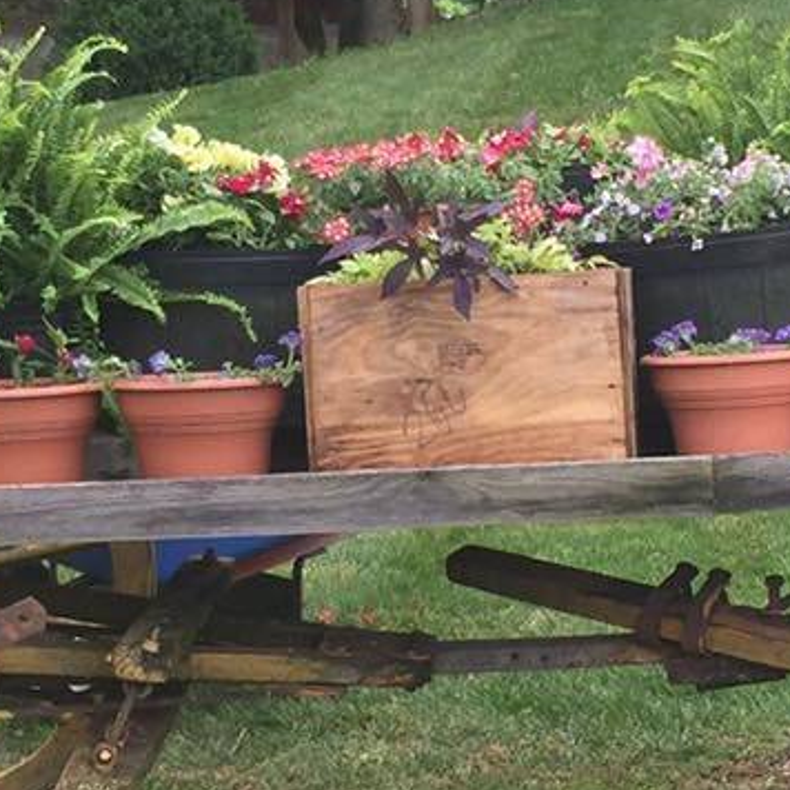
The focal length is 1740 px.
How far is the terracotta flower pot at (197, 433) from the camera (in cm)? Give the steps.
Edge pixels: (112, 399), (284, 394)
Physical span ≈ 32.3 cm
Apparent span = sqrt((284 - 112)^2 + (399 - 394)^2) = 172 px
Distance = focal length * physical span / apparent span = 1740 * 32.3 / 172 = 326.8 cm
